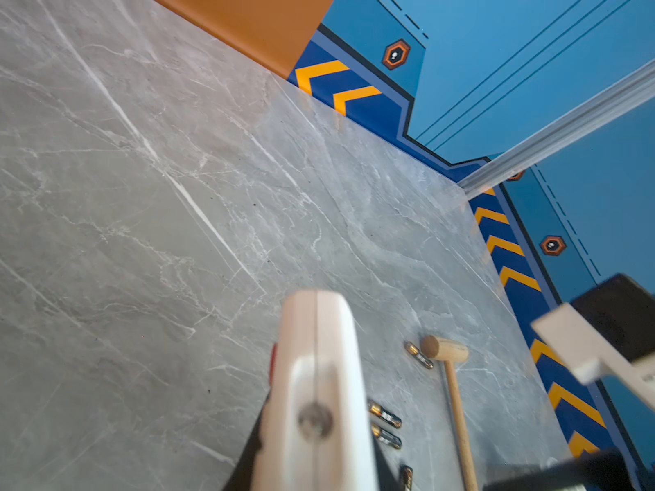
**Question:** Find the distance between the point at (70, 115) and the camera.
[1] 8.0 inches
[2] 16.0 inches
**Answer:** [1] 8.0 inches

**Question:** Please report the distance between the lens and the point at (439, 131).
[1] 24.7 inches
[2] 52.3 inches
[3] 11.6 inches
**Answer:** [1] 24.7 inches

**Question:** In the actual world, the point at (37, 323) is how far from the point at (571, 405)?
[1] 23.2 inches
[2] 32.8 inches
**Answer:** [2] 32.8 inches

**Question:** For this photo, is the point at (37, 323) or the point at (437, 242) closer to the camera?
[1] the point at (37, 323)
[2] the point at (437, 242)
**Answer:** [1] the point at (37, 323)

